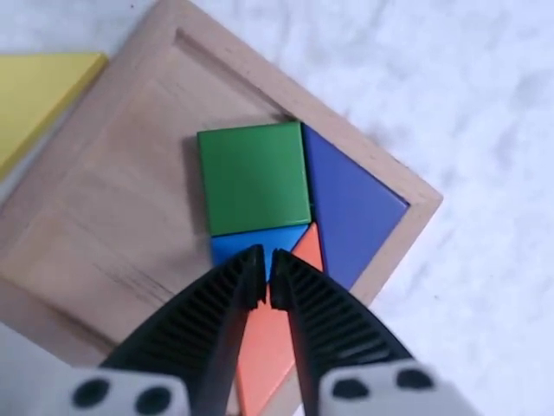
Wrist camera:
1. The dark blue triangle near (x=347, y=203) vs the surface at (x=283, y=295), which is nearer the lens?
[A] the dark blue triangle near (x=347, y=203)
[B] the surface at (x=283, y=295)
B
